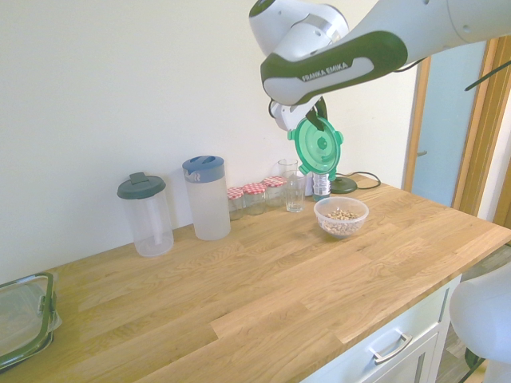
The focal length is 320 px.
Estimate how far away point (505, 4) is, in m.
0.321
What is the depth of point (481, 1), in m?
0.331
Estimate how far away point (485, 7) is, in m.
0.332
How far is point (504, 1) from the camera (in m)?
0.320
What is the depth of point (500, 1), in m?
0.322
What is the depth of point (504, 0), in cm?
31.9
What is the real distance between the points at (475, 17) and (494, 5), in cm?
1.9
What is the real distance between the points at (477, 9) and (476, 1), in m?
0.008
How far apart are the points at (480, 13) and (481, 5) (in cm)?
0.8
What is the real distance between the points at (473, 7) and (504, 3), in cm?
2.6
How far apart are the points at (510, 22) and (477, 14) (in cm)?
3.4
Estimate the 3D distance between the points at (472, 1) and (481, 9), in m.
0.013
